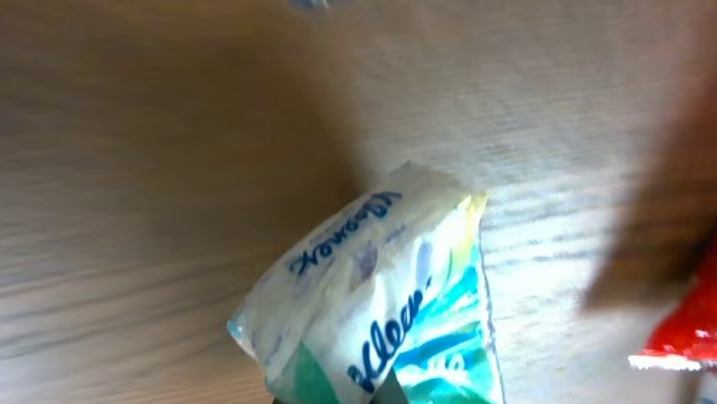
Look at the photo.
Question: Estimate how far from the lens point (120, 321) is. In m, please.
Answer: 0.115 metres.

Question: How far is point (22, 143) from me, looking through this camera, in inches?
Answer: 3.6 inches.

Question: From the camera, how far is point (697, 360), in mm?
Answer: 153 millimetres.

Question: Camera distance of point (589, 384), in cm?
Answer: 18.4 centimetres.

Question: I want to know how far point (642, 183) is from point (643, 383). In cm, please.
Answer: 10.1 centimetres.

